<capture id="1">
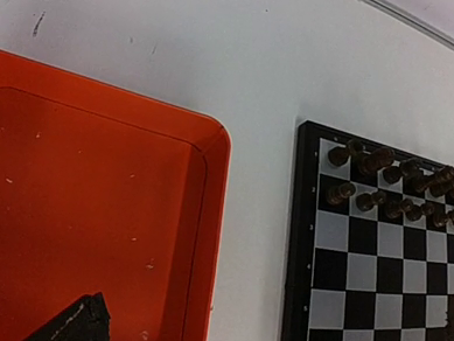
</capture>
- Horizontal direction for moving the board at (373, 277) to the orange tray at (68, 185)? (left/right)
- left
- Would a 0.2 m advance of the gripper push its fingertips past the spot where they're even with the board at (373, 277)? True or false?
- true
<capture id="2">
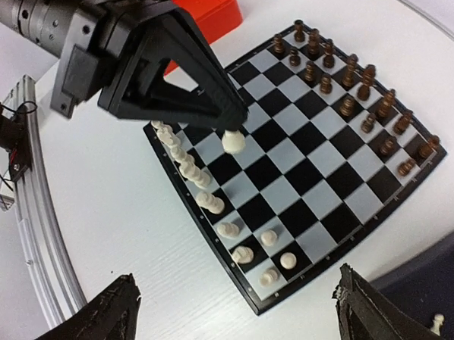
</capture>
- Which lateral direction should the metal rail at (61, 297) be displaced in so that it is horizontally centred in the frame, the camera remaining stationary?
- right
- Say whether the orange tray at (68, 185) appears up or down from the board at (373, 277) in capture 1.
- up
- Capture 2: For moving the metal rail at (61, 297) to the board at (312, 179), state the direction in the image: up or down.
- up
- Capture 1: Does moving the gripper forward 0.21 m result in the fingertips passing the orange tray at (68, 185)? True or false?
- true
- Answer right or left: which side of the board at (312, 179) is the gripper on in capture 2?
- left
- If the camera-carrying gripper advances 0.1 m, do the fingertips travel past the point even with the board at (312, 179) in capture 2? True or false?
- false
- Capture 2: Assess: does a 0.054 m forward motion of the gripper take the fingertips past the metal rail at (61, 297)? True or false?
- false
